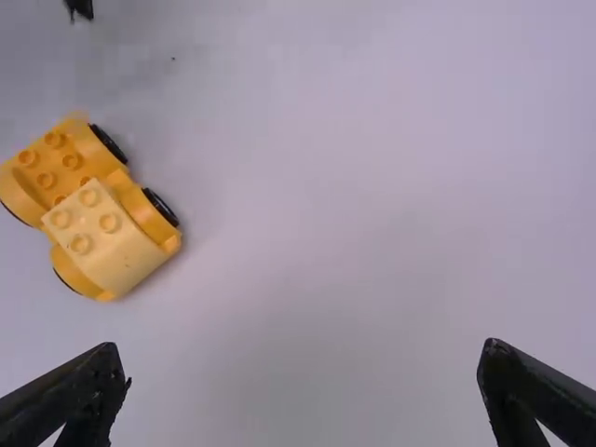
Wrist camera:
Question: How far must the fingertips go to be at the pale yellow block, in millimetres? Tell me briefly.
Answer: approx 130 millimetres

